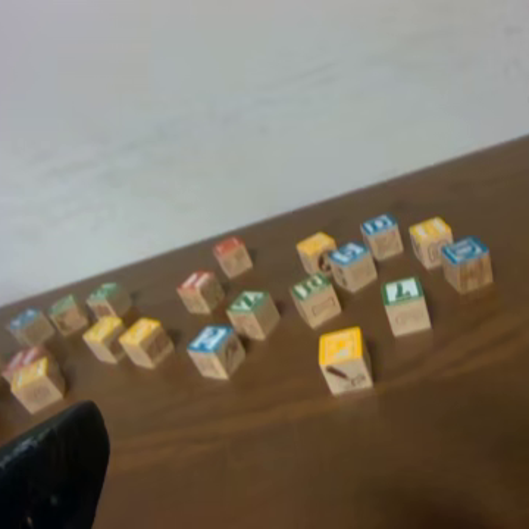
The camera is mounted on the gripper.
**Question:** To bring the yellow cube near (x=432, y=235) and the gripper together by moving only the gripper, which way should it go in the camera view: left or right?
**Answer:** Right.

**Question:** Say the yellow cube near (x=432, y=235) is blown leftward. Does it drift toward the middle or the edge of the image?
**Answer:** The middle.

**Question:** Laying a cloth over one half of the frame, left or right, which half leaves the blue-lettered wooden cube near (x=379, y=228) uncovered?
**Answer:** Left.

